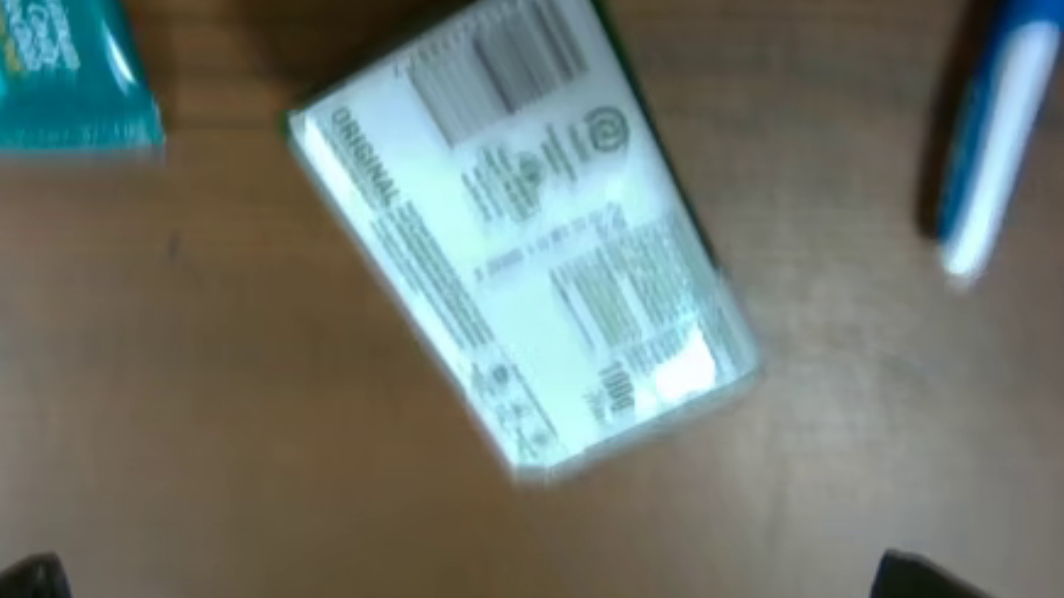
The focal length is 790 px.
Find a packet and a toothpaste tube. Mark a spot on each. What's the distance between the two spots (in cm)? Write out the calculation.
Packet: pixel (479, 147), depth ≈ 13.0 cm
Toothpaste tube: pixel (47, 50), depth ≈ 14.0 cm
Gap in the image plane ≈ 7.9 cm
Depth gap = 14.0 - 13.0 = 1.0 cm
Straight-line distance = √(gap in the image plane² + depth gap²) = √(7.9² + 1.0²) = 8.0 cm
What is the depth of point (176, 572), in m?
0.218
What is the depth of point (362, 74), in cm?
12.5
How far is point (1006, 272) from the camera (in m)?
0.169
